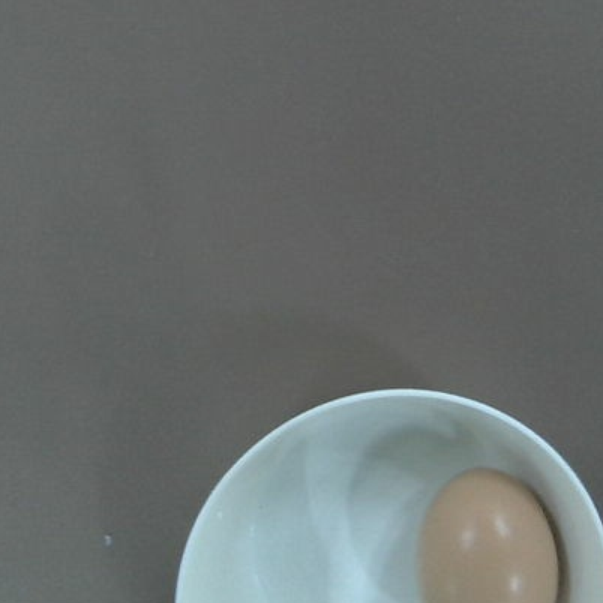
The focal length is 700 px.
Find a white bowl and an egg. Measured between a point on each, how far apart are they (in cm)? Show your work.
White bowl: at (302, 545), depth ≈ 22.7 cm
Egg: at (488, 567), depth ≈ 19.6 cm
Difference across the image ≈ 5.4 cm
Depth difference = 22.7 − 19.6 = 3.1 cm
Straight-line distance = √(difference across the image² + depth difference²) = √(5.4² + 3.1²) = 6.2 cm
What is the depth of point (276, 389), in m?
0.232
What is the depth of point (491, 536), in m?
0.198
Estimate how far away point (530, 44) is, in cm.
23.1
